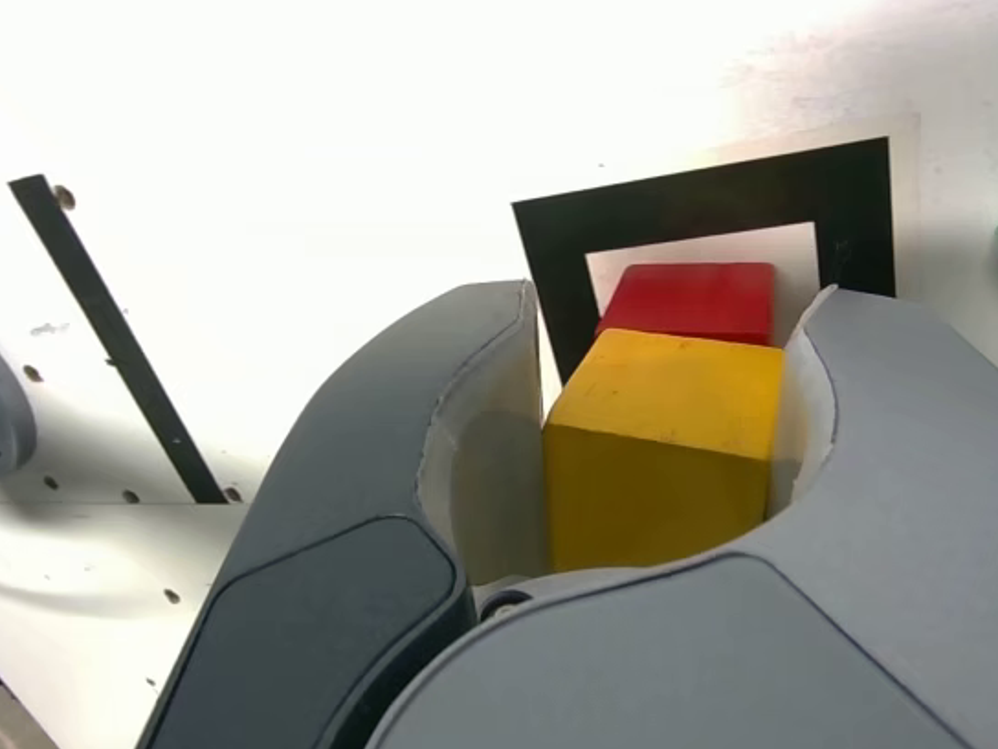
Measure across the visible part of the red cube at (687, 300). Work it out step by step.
Real size ≈ 4.0 cm
Opposite edges: (611, 298), (772, 304)
Apparent size = √((772 - 611)² + (304 - 298)²) = 161 px
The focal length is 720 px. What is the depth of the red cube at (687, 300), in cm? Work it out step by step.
Distance = focal length · real size / apparent size = 720 · 4.0 / 161 = 17.9 cm
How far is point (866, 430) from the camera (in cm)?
7.4
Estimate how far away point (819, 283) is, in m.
0.19
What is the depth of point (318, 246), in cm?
23.1
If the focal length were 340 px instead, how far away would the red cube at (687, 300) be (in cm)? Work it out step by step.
Distance = focal length · real size / apparent size = 340 · 4.0 / 161 = 8.4 cm
